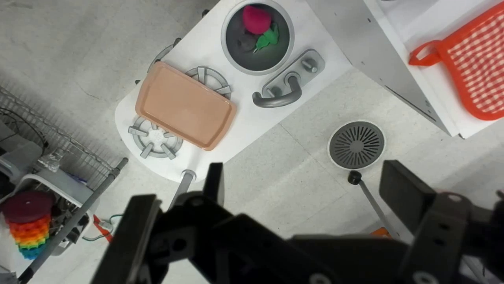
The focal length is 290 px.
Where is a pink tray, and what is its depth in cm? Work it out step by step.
Location: (185, 105)
Edges: (142, 83), (227, 131)
Span in the image = √((227 - 142)² + (131 - 83)²) = 98 px
Real span ≈ 22.8 cm
Distance from the camera = focal length × real span / span in the image = 290 × 22.8 / 98 = 67.5 cm
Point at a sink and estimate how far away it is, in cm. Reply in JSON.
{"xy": [258, 72], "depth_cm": 66.8}
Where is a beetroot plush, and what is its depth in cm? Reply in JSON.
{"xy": [257, 19], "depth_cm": 62.1}
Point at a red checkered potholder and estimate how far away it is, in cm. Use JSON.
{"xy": [480, 66], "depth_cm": 27.5}
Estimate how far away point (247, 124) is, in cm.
72.3
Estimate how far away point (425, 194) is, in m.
0.116
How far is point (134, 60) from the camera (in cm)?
112.5
